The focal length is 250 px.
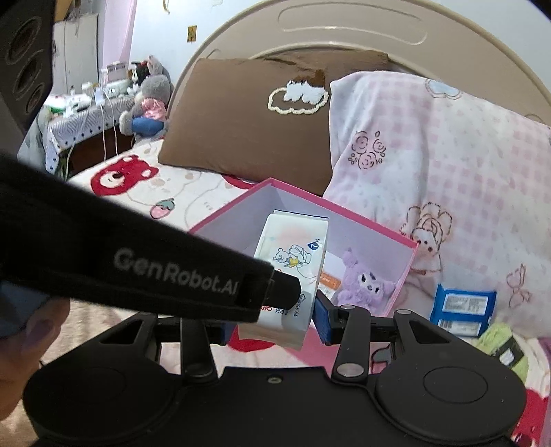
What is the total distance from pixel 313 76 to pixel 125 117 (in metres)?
0.969

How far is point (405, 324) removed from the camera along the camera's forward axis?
0.081 m

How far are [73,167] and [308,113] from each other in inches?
47.62

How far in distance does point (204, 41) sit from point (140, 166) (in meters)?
0.525

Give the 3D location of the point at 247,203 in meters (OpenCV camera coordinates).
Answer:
(-0.047, -0.060, 0.443)

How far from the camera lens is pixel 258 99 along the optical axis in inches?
22.43

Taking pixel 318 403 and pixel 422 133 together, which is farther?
pixel 422 133

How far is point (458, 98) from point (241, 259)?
0.494 meters

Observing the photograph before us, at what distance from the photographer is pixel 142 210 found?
57.5 centimetres

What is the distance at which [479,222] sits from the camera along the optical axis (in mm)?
324

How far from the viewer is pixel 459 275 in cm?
34.6

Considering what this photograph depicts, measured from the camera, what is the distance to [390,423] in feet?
0.126

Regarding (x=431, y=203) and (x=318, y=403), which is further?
(x=431, y=203)

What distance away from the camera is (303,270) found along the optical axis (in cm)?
13.9

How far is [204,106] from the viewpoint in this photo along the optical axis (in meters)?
0.653

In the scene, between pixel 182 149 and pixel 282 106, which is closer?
pixel 282 106

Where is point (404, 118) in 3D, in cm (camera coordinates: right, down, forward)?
(22.3, -20.6, 36.5)

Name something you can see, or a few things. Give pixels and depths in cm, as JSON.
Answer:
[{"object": "purple plush toy", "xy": [364, 282], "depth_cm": 36.8}, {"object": "black strap", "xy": [137, 268], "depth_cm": 4.3}]
